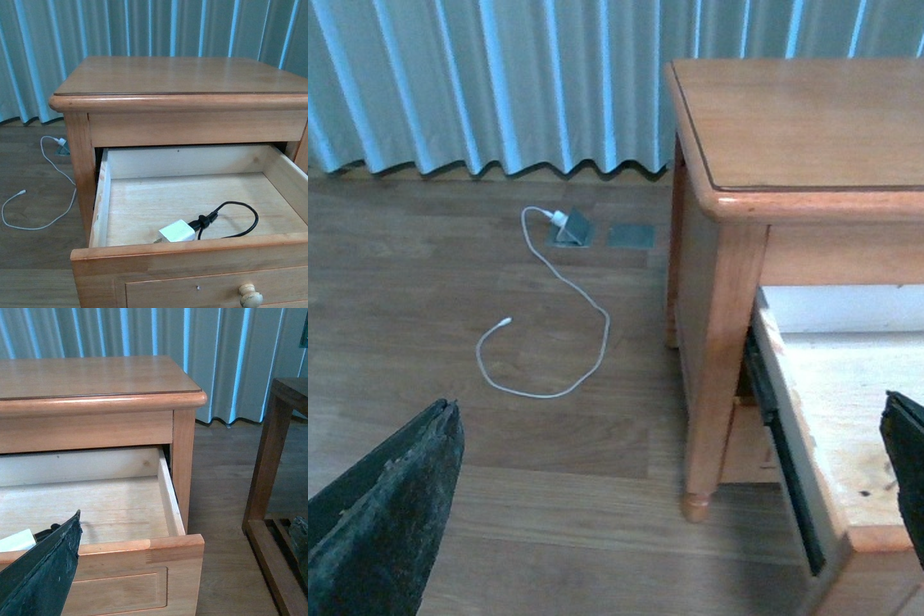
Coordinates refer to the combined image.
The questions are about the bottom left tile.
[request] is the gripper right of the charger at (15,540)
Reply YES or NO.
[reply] YES.
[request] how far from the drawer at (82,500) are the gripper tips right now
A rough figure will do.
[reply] Estimated at 41 cm.
